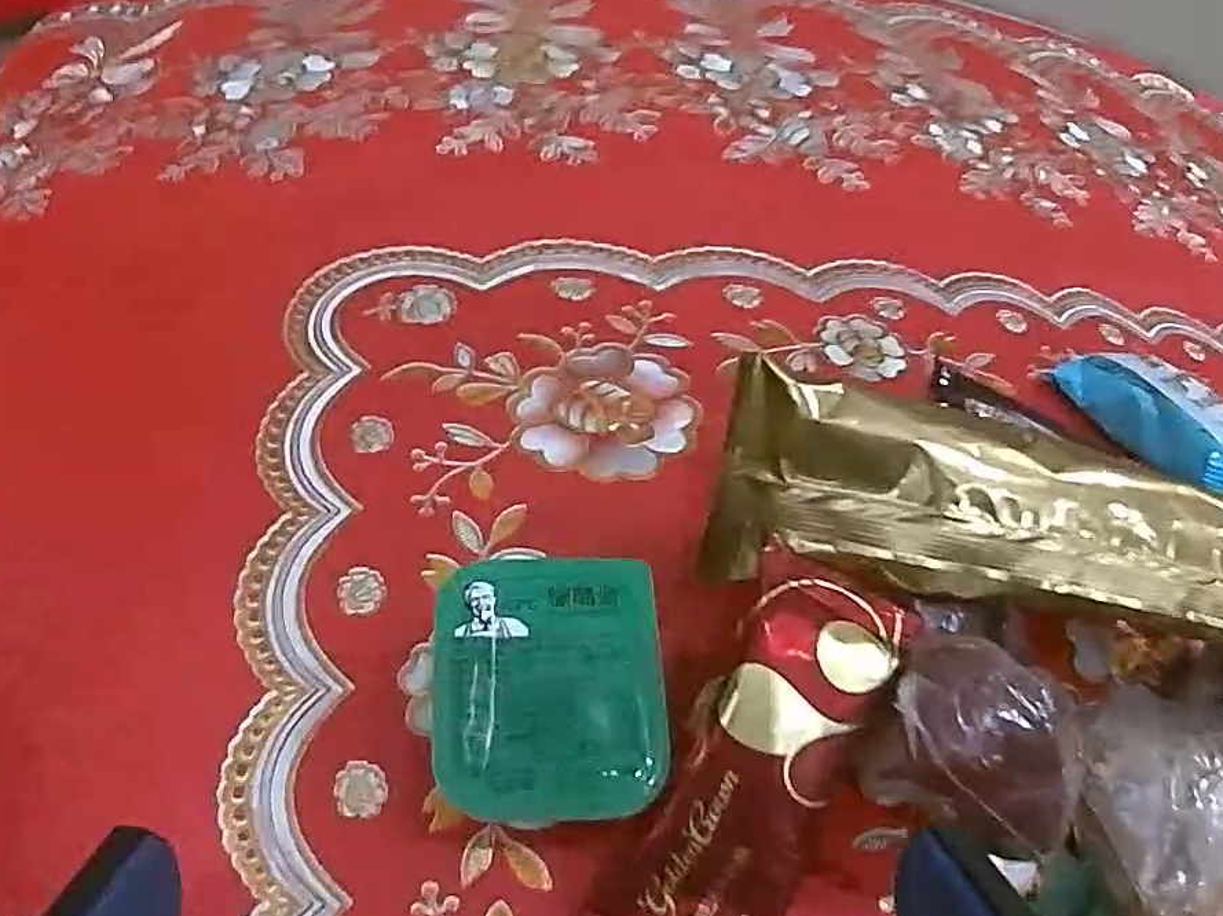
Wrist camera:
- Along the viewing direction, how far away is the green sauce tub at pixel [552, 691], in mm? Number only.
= 157
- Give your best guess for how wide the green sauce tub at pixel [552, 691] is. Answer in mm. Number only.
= 45
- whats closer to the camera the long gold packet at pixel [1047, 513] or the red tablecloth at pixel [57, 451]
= long gold packet
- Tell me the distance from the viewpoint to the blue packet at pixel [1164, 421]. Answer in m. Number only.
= 0.194
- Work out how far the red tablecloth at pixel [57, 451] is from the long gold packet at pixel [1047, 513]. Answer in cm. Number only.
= 23.7
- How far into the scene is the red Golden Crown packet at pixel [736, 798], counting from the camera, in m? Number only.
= 0.144
